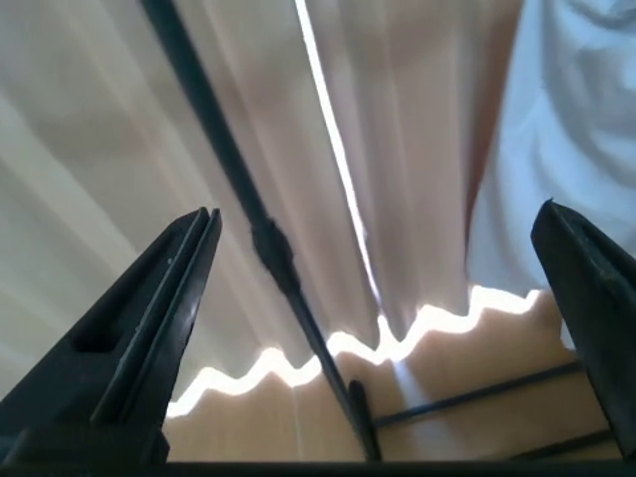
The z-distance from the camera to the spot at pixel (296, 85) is 488mm.
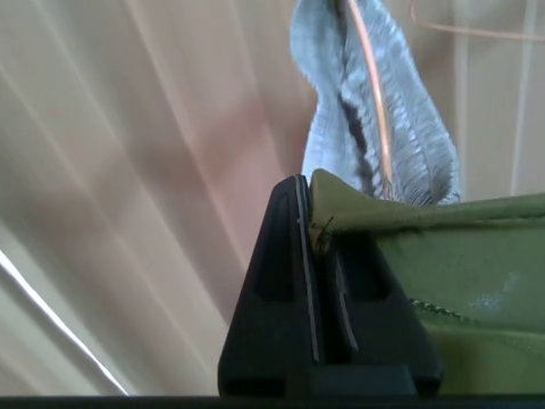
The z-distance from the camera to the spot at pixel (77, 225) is 401mm.
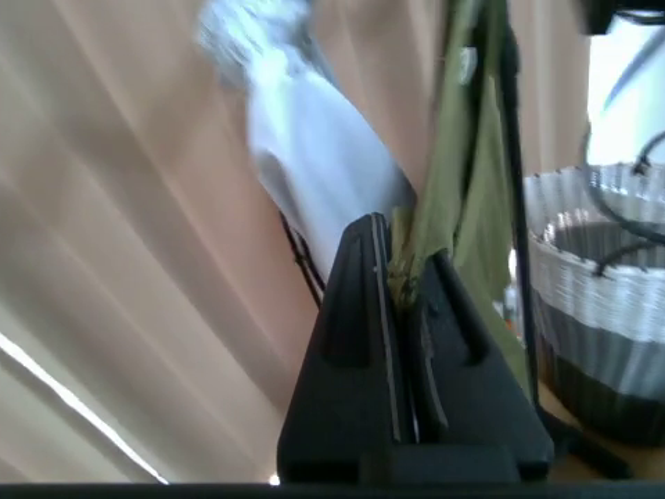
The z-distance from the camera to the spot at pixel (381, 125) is 721mm.
